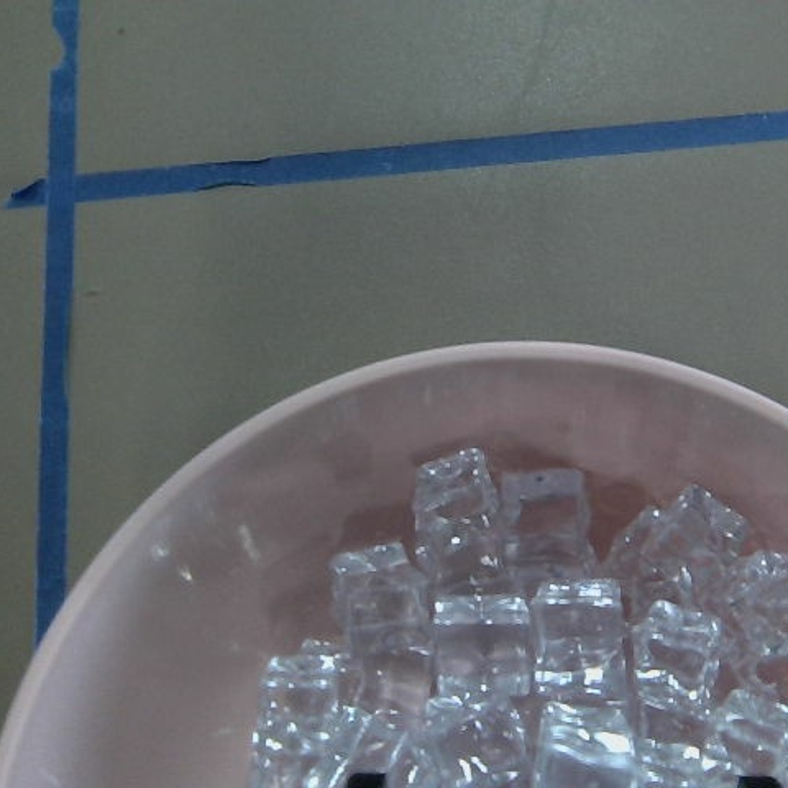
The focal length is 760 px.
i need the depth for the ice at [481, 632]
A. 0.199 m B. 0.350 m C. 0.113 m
A

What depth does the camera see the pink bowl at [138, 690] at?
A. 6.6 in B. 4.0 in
A

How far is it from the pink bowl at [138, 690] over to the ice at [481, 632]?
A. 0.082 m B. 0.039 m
A

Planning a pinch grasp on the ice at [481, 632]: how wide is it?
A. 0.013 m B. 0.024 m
B

